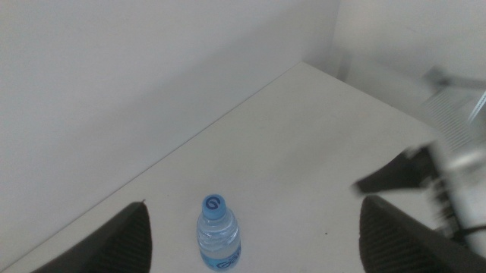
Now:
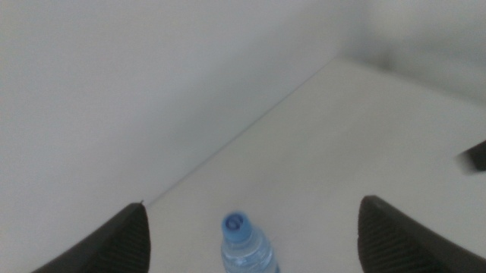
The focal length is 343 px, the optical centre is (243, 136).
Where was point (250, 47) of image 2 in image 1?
[229, 47]
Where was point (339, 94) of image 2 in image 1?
[302, 97]
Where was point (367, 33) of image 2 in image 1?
[330, 43]
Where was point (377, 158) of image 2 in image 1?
[330, 156]
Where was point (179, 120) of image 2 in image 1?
[160, 108]
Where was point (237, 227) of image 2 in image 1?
[215, 207]
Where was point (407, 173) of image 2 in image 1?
[353, 171]
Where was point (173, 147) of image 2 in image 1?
[151, 132]
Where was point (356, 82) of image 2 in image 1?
[317, 87]
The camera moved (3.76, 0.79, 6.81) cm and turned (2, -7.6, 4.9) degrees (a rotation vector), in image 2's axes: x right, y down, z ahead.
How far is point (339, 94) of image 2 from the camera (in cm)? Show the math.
Same point in image 1: (302, 97)
Lens distortion: small
Without the rotation = (302, 97) rotated by (-2, 7.6, -4.9) degrees = (347, 101)
Parallax in x = 347 - 339 = 8 px, too small to triangulate
Depth ≈ 74.7 cm
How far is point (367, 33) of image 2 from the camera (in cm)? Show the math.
Same point in image 1: (330, 43)
Lens distortion: small
Without the rotation = (330, 43) rotated by (-2, 7.6, -4.9) degrees = (371, 43)
Parallax in y = 43 - 33 = 10 px
Pixels from centre = 43 - 136 = -93 px
Depth = (focal length × move down - pixels from centre × move ahead) / parallax = (343 × 0.79 - (-93) × 6.81) / 10 = (270.97 - (-633.33)) / 10 = 904.3 / 10 = 90.4 cm
